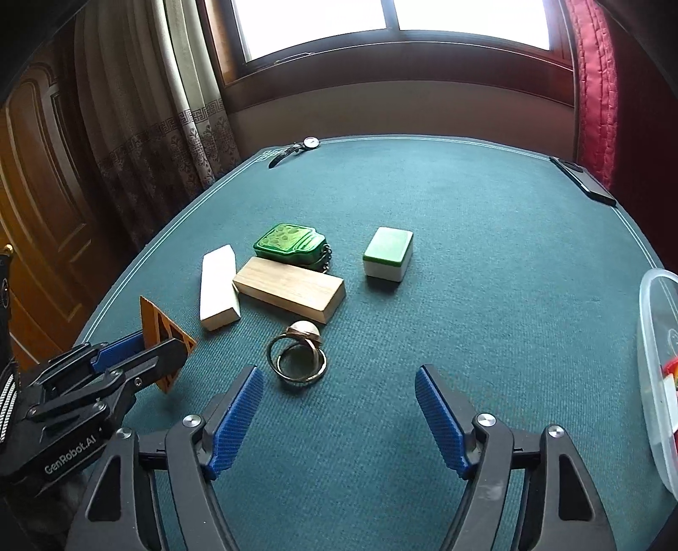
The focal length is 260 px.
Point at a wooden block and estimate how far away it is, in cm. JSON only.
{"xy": [307, 293], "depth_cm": 17.6}
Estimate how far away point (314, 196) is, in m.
0.304
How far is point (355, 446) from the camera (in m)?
0.121
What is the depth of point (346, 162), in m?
0.367
